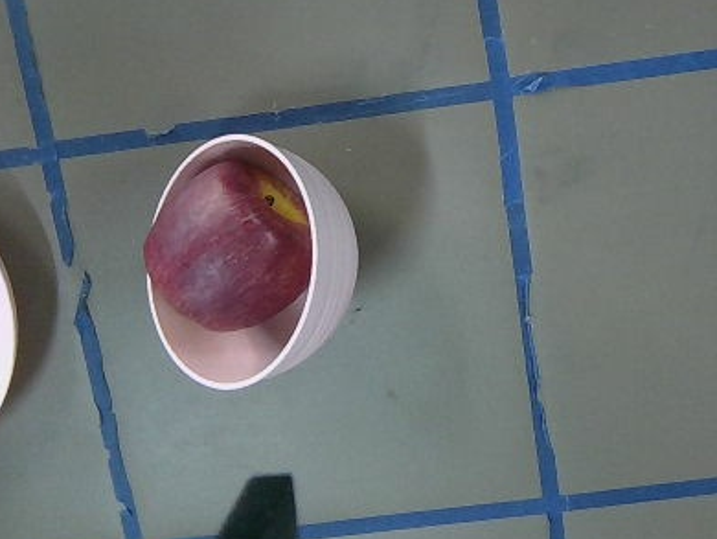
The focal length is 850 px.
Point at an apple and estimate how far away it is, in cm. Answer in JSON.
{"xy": [228, 245], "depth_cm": 39.0}
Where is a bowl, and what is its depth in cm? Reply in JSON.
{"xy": [223, 359], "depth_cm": 41.6}
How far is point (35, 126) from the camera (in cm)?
44.9
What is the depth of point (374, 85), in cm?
44.2
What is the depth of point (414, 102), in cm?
44.3
